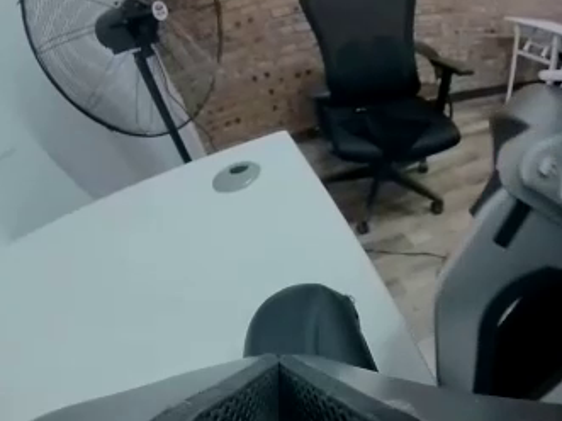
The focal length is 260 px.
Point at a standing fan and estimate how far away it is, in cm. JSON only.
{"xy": [121, 29], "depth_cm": 59.8}
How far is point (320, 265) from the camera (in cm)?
20.8
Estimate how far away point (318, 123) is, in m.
1.063
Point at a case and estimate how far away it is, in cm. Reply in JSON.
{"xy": [308, 321], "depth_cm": 13.7}
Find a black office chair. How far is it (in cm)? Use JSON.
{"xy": [376, 72], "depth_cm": 100.1}
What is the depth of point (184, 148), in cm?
100.3
